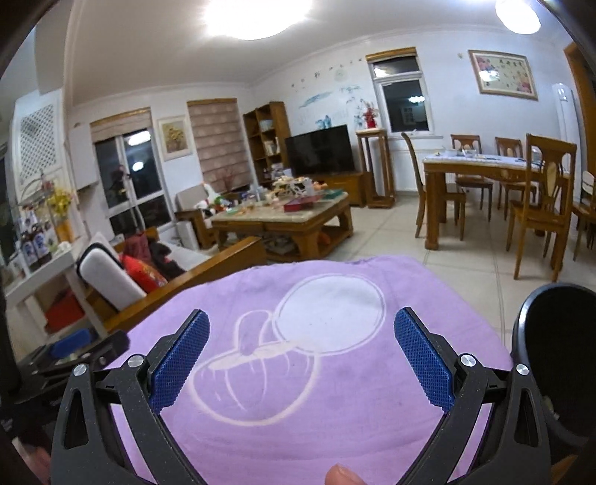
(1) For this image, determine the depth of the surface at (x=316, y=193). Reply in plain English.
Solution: About 2.06 metres from the camera.
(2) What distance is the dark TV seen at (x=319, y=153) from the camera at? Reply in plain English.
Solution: About 3.41 metres.
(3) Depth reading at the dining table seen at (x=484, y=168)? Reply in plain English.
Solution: About 1.18 metres.
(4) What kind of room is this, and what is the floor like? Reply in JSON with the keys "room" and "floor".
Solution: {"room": "living and dining room", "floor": "light-coloured tiles"}
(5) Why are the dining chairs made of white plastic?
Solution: They aren't white plastic; the dining chairs look like brown wood.
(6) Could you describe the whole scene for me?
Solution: A gripper with two blue textured pads reaches over a purple fabric surface with a pale printed design. Behind it is a brightly lit home with a sofa, a cluttered coffee table, a television and a wooden dining set. The windows are dark, and framed pictures hang on the white walls.
